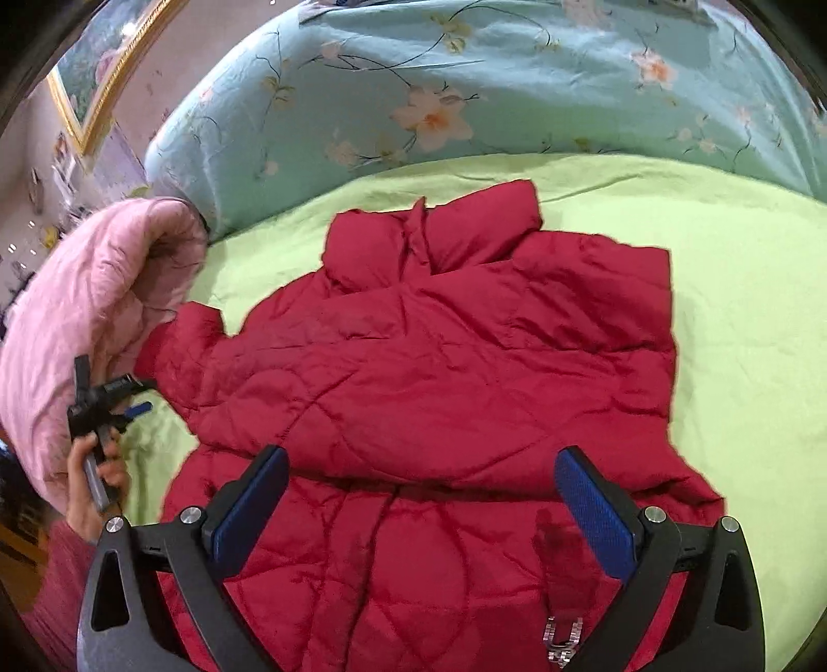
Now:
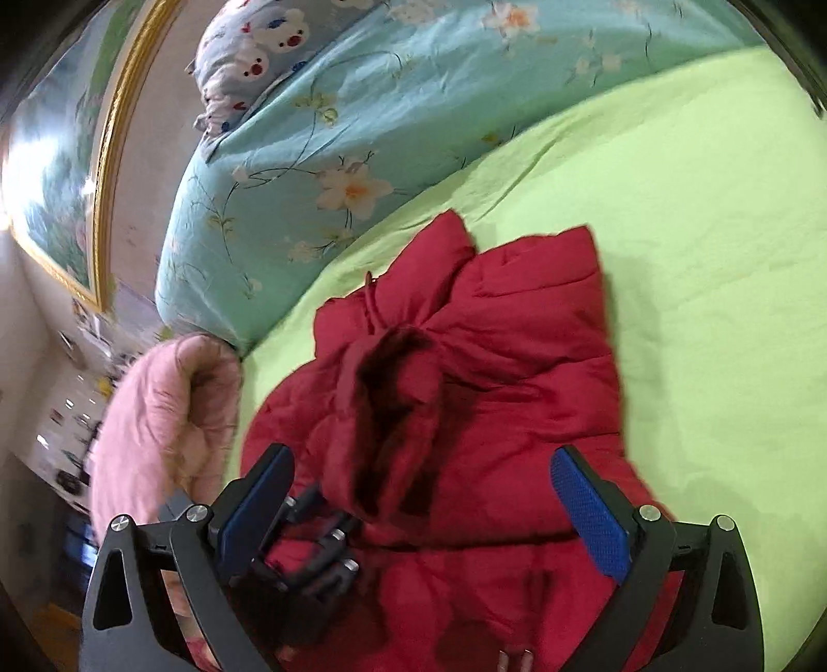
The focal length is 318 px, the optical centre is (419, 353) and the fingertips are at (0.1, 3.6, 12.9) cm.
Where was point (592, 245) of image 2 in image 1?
[669, 268]
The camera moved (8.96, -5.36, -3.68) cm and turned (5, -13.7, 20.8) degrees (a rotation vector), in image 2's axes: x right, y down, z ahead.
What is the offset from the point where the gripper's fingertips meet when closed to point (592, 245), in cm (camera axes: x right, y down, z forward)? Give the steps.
In image 1: (669, 268)
Lens distortion: too large to triangulate
Depth ≈ 18.1 cm
Right of the camera ≈ 11.6 cm
Down from the camera ≈ -7.2 cm
Offset = (right, down, depth) − fingertips = (11.6, -7.2, 18.1) − (0.1, 3.6, 12.9) = (11.5, -10.8, 5.2) cm
Would the fingertips close on that exact spot? no
